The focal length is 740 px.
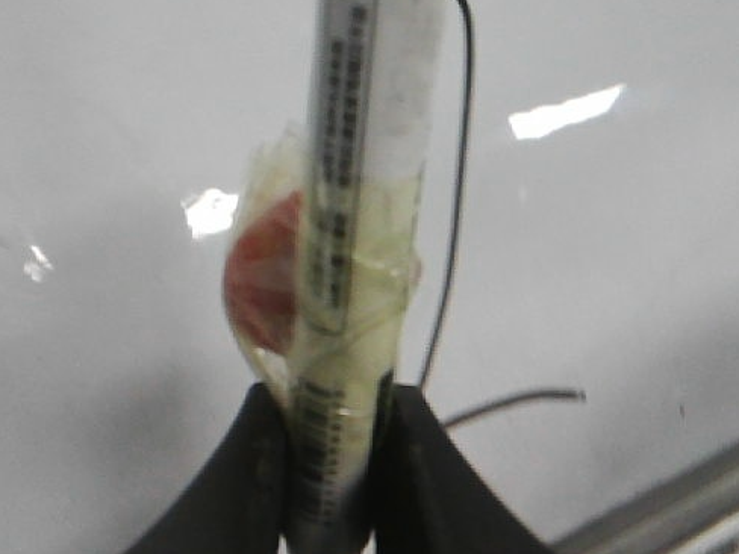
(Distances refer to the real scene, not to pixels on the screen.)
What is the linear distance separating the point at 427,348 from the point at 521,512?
0.062m

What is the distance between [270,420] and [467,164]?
119 millimetres

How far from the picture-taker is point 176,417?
175 mm

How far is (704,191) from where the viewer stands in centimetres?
24.6

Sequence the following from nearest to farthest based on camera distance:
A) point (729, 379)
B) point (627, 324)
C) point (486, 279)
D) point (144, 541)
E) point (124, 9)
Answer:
1. point (144, 541)
2. point (124, 9)
3. point (486, 279)
4. point (627, 324)
5. point (729, 379)

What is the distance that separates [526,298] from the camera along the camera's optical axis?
0.218m

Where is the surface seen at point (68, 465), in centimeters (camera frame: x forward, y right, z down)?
(16.5, -6.6, 4.1)

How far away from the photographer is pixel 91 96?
15.5cm

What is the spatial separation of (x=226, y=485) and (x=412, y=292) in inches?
4.62

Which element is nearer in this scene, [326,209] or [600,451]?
[326,209]

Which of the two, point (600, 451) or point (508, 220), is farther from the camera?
point (600, 451)

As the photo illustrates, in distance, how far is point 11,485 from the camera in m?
0.160

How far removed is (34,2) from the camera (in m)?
0.147

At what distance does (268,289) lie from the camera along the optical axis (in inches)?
4.32

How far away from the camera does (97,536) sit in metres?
0.171

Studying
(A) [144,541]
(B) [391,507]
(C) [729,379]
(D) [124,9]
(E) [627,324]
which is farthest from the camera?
(C) [729,379]

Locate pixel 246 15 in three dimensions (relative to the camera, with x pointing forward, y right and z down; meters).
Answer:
(0.168, -0.029, -0.061)

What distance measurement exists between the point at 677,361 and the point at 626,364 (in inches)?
0.88

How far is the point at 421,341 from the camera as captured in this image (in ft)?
0.669

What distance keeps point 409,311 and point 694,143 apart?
11.4 cm

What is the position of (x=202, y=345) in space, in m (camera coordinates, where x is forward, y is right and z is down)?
(0.175, -0.039, 0.016)

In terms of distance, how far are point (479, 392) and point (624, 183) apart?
0.257 ft

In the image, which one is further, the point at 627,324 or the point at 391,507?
the point at 627,324
